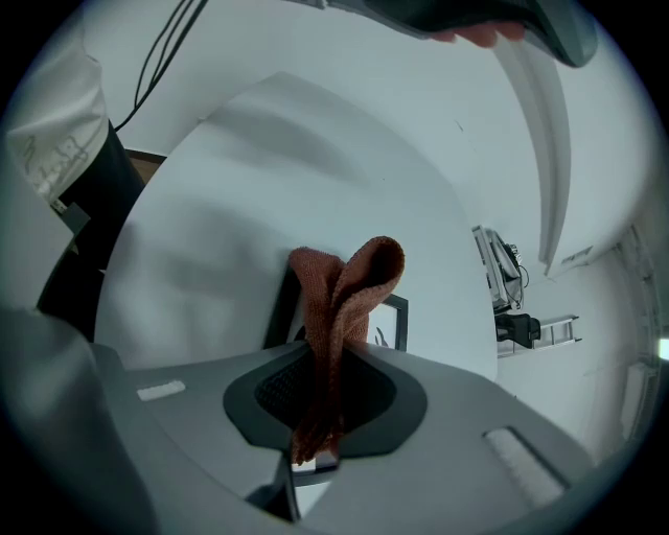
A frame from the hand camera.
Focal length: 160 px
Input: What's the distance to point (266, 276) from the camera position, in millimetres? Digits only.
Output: 123
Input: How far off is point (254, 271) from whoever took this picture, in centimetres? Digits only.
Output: 11.9
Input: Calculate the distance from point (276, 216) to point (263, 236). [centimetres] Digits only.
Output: 2.5
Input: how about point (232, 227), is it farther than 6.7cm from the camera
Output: Yes.
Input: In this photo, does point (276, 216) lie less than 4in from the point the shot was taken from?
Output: No.
